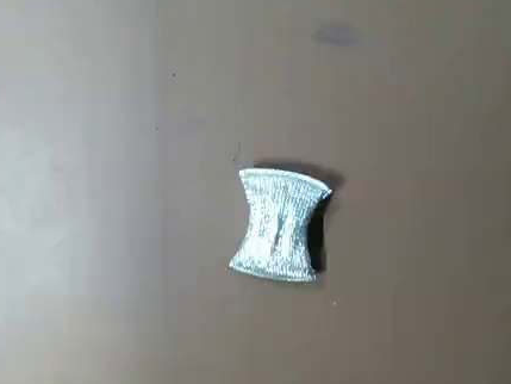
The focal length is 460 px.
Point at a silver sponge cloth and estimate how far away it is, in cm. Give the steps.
Pixel: (281, 196)
Edges: (271, 278), (286, 170)
Span in pixels = √((286 - 271)² + (278 - 170)²) = 109 px
True span ≈ 11.8 cm
Distance from the camera = focal length · true span / span in pixels = 460 · 11.8 / 109 = 49.8 cm
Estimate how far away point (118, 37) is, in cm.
44.3
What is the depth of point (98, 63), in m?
0.452
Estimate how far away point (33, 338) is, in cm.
55.4
